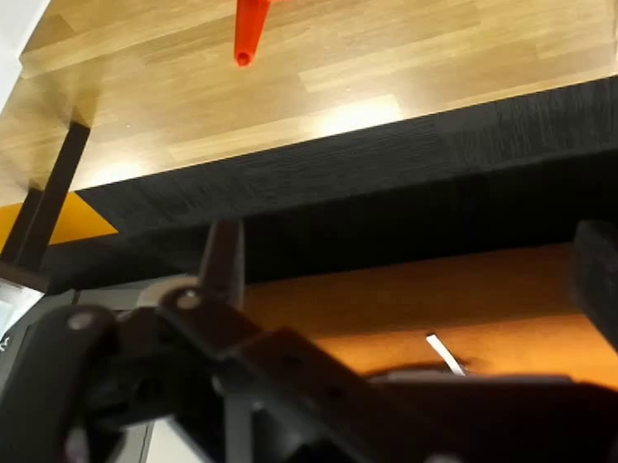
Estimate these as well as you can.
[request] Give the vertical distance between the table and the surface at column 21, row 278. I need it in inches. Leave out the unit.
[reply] 8.0
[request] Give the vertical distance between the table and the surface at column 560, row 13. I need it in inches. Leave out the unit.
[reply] 0.0
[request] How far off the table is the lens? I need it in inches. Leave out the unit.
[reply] 17.4
